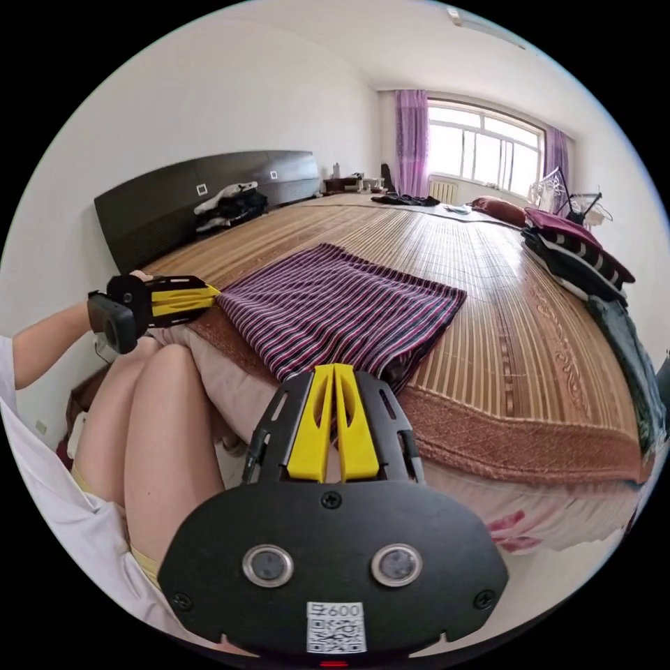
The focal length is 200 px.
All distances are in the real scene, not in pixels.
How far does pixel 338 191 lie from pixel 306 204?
178.2 centimetres

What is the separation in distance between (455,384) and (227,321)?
1.550 feet

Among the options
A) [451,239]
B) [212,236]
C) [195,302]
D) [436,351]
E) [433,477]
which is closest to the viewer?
[433,477]

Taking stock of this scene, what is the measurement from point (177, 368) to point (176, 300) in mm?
166

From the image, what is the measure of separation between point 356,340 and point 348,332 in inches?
0.97

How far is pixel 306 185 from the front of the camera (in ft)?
8.404

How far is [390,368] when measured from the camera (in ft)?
0.862

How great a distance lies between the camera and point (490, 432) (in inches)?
7.94

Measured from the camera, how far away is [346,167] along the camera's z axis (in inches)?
129.65

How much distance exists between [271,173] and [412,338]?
2.988m

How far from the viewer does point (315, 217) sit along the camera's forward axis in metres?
1.188

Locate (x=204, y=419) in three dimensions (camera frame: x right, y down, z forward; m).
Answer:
(-0.280, 0.165, 0.353)

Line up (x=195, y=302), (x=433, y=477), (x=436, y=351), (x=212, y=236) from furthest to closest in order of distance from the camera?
(x=212, y=236) > (x=195, y=302) > (x=436, y=351) > (x=433, y=477)

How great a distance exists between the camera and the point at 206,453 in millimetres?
307

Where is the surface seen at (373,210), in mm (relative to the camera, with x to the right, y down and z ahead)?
(290, -993, 1286)

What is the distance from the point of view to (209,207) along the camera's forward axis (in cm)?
125.1

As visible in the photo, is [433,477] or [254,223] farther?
[254,223]

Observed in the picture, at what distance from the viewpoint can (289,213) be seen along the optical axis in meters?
1.440

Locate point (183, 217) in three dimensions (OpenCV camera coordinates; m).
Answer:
(-1.468, -1.206, 1.341)

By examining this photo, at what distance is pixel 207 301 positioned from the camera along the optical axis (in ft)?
1.488

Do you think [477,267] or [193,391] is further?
[477,267]

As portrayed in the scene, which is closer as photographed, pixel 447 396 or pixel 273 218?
pixel 447 396

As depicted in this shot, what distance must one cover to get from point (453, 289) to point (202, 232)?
6.756 ft
